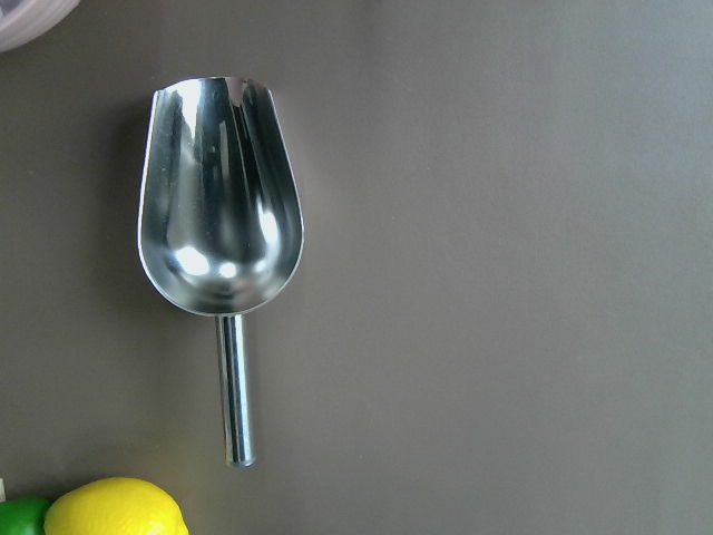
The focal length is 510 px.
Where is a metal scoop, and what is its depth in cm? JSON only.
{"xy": [218, 211], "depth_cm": 32.3}
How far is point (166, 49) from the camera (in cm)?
32.3
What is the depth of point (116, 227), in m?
0.341
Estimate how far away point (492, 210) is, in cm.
35.4
